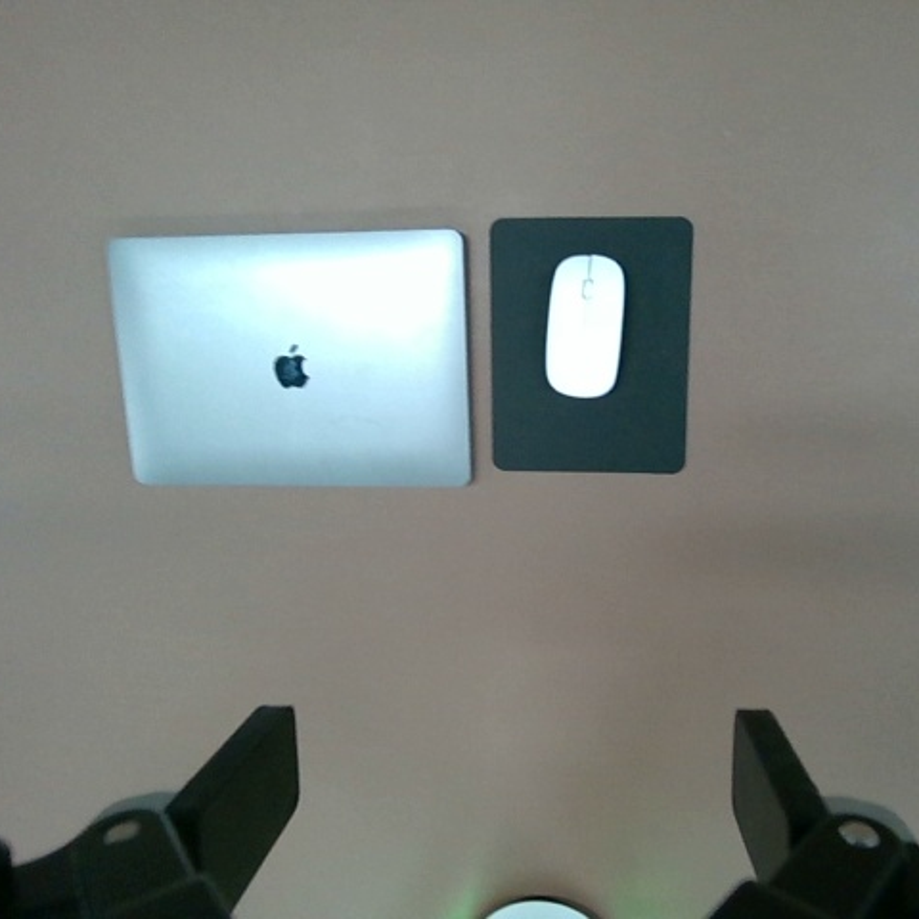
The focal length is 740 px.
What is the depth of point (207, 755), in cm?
70.9
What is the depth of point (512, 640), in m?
0.666
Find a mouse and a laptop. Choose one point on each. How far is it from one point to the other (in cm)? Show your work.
Mouse: pixel (586, 282), depth: about 58.9 cm
Laptop: pixel (293, 358), depth: about 62.2 cm
Difference in the image plane: about 25.1 cm
Depth difference = 62.2 - 58.9 = 3.3 cm
Total distance = sqrt(difference in the image plane^2 + depth difference^2) = sqrt(25.1^2 + 3.3^2) = 25.3 cm
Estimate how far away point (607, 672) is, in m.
0.666
